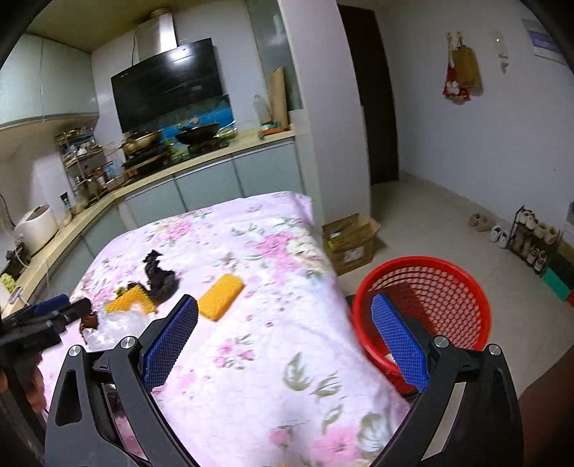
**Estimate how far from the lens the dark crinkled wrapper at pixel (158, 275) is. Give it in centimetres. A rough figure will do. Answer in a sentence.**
Measured from the camera, the dark crinkled wrapper at pixel (158, 275) is 33 centimetres away.

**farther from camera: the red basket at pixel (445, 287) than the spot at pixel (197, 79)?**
no

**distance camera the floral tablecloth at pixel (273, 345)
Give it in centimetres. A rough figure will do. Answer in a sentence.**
In this image, the depth of the floral tablecloth at pixel (273, 345) is roughly 23 centimetres.

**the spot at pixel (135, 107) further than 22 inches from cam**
yes

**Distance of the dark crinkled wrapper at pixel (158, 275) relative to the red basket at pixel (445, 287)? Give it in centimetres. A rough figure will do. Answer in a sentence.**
The Euclidean distance from the red basket at pixel (445, 287) to the dark crinkled wrapper at pixel (158, 275) measures 49 centimetres.

